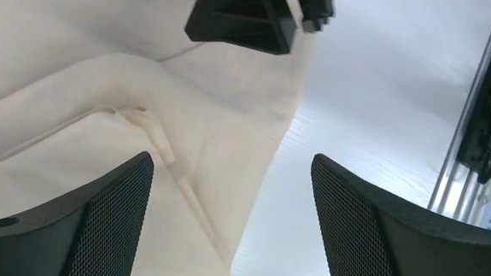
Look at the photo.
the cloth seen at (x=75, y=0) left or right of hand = left
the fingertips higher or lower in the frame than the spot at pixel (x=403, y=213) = higher
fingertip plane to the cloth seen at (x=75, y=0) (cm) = 18.2
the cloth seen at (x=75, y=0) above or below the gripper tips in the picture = above
